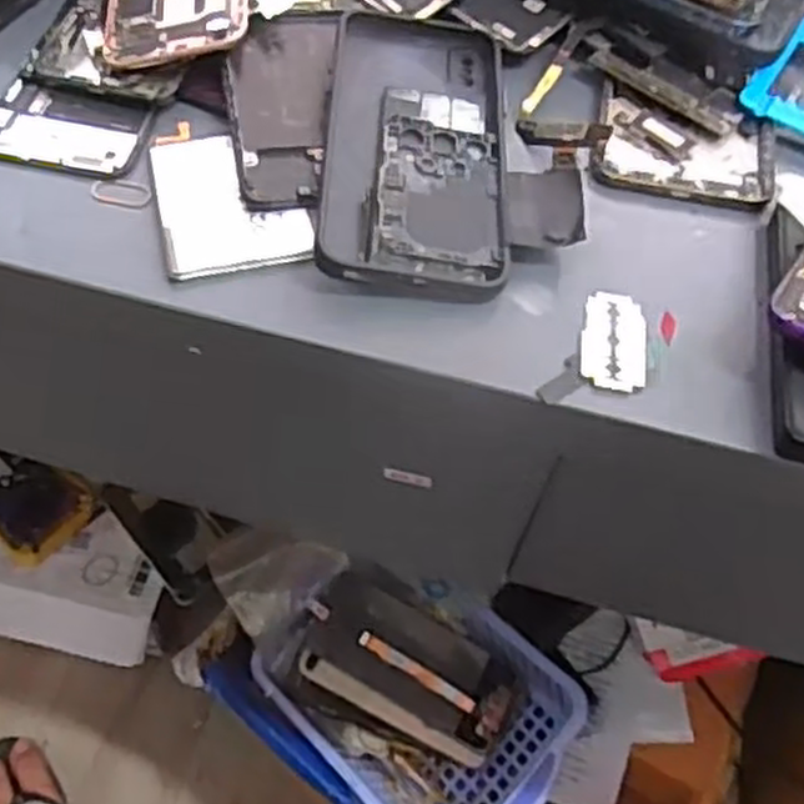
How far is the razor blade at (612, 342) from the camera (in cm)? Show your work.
Endpoints: (612, 293), (613, 392)
True size ≈ 3.5 cm
Size in pixels = √((613 − 612)² + (392 − 293)²) = 99 px
Focal length ≈ 960 px
Depth = focal length × true size / size in pixels = 960 × 3.5 / 99 = 33.9 cm
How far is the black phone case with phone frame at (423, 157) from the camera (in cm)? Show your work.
Endpoints: (403, 18), (403, 287)
True size ≈ 11.1 cm
Size in pixels = 287 − 18 = 269 px
Depth = focal length × true size / size in pixels = 960 × 11.1 / 269 = 39.6 cm
